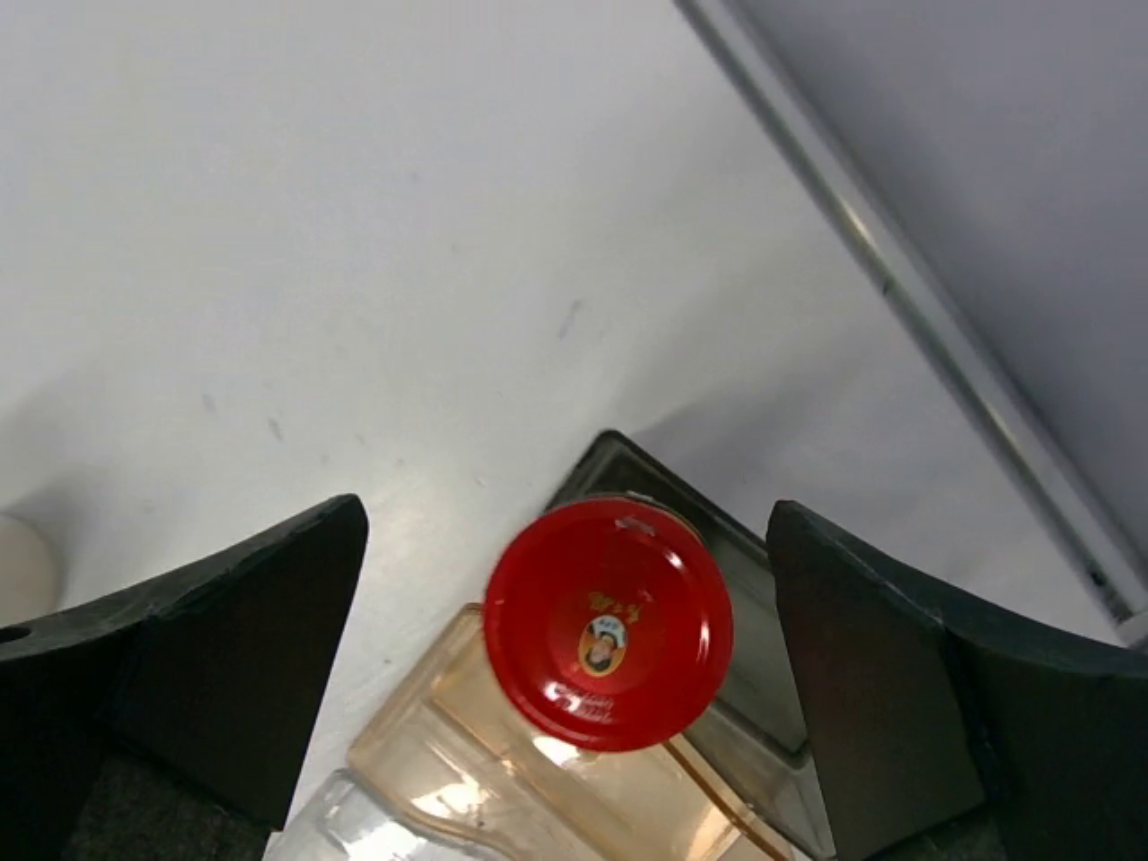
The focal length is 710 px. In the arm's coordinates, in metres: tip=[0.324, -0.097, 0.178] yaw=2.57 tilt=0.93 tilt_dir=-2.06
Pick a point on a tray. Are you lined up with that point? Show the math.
Tray: at (451, 765)
Where the gripper would land if lowered vertically: (583, 505)
Gap right in the image ≈ -0.080 m
Gap up in the image ≈ -0.127 m
Image right, in the arm's axes = (cos(yaw), sin(yaw)) = (cos(2.57), sin(2.57)) = (-0.841, 0.541)
Image up, in the arm's axes = (-sin(yaw), cos(yaw)) = (-0.541, -0.841)
Move = gap right × image right + gap up × image up = -0.080 × (-0.841, 0.541) + (-0.127) × (-0.541, -0.841) = (0.136, 0.064) m
Target = tip + move = (0.324, -0.097) + (0.136, 0.064) = (0.460, -0.033) m
Length of the move = √(0.136² + 0.064²) = 0.150 m
Lined up (within 0.02 m)? 0.150 ≥ 0.02, so no
